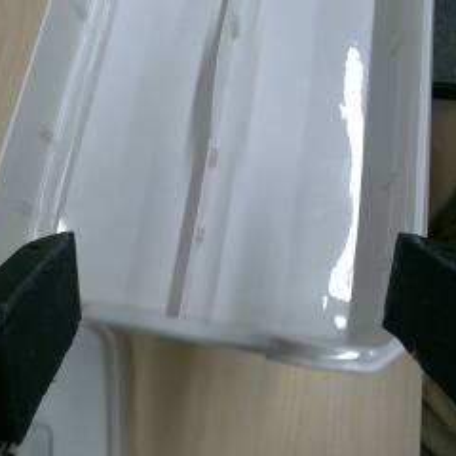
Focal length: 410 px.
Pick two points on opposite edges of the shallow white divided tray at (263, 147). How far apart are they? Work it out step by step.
Real size ≈ 17.9 cm
Opposite edges: (15, 114), (424, 194)
Size in the image = √((424 − 15)² + (194 − 114)²) = 417 px
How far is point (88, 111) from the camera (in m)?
0.217
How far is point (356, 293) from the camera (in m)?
0.185
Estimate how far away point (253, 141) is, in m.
0.207
